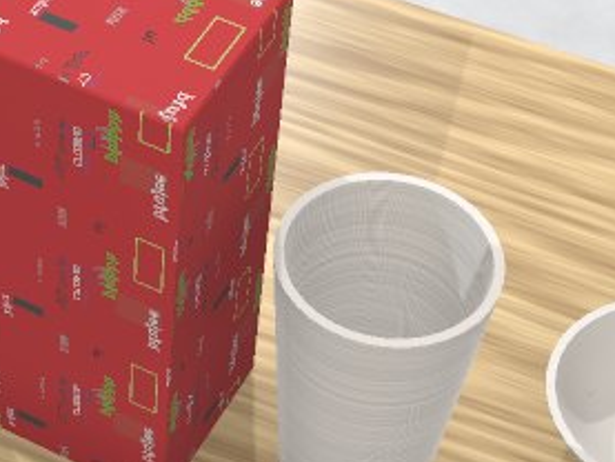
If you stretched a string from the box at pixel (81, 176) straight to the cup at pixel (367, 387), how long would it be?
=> About 10.1 centimetres, straight-line.
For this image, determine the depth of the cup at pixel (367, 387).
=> I'd estimate 59.6 centimetres.
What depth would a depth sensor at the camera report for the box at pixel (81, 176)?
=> Depth: 57.1 centimetres.
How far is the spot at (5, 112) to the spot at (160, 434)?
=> Estimated: 12.3 centimetres.
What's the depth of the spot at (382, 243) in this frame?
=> It's roughly 63.8 centimetres from the lens.
